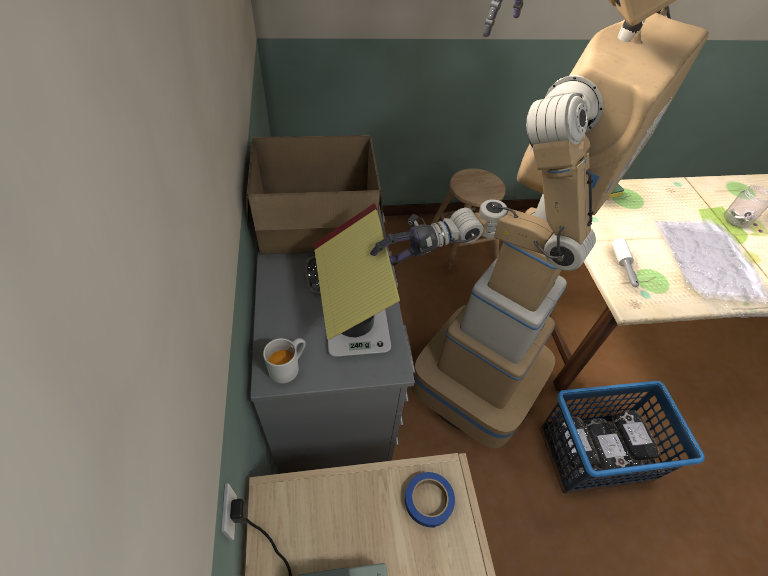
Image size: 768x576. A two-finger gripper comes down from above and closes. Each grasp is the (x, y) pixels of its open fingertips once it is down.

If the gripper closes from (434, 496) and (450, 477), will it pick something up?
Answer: Yes

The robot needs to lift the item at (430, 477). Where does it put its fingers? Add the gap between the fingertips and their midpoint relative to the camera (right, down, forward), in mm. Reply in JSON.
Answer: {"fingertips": [[434, 533], [435, 509]], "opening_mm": 50, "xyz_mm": [114, 520, 1031]}

